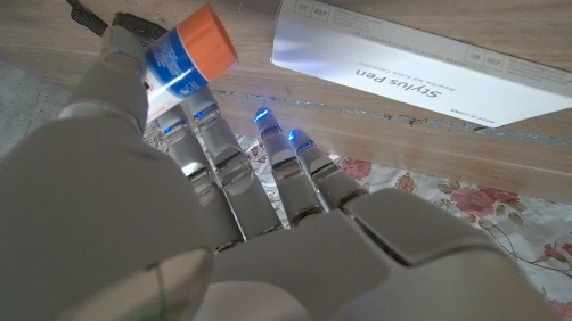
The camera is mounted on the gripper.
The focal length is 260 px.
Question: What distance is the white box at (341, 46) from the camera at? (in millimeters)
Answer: Approximately 165 millimeters

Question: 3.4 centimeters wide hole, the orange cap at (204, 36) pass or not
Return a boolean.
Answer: True

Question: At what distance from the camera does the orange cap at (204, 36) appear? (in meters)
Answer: Approximately 0.113 meters

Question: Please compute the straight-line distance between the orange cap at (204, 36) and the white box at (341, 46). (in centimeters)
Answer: Approximately 9.5 centimeters

